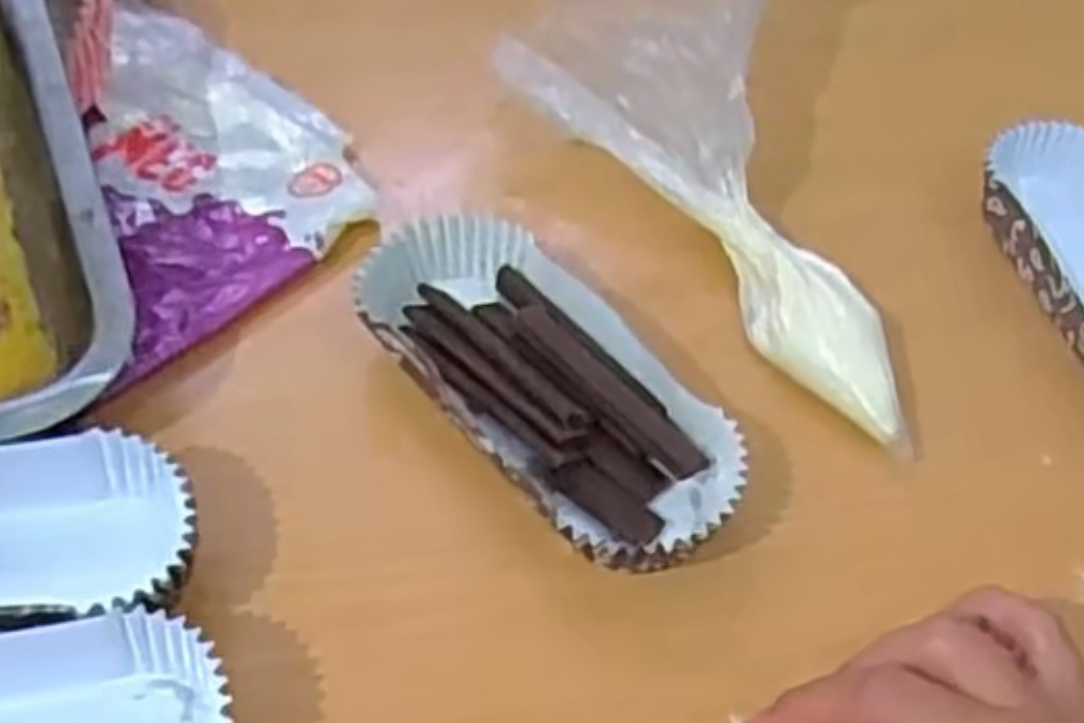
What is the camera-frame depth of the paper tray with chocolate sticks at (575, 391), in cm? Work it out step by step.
Opposite edges: (388, 234), (710, 537)
Physical span across the line of sight ≈ 14.5 cm
Apparent span = √((710 − 388)² + (537 − 234)²) = 442 px
Focal length ≈ 1260 px
Distance = focal length × physical span ÷ apparent span = 1260 × 14.5 ÷ 442 = 41.3 cm
